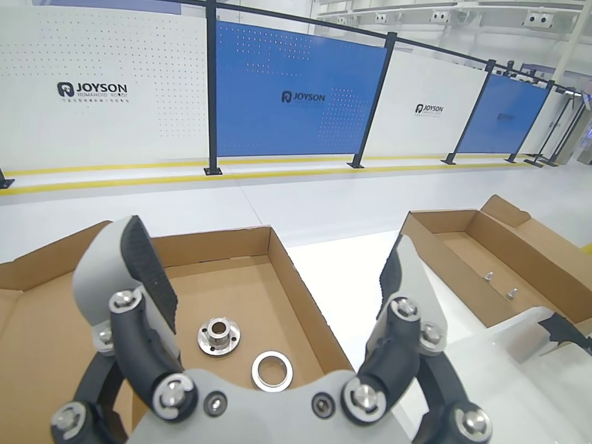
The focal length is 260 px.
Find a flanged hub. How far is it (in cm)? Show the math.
Location: (220, 337)
Opposite edges: (197, 337), (240, 337)
Apparent size = 240 - 197 = 43 px
Actual size ≈ 5.8 cm
Depth = focal length × actual size / apparent size = 260 × 5.8 / 43 = 35.1 cm
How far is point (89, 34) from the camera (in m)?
1.400
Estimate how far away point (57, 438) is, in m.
0.063
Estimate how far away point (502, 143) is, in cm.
320.4
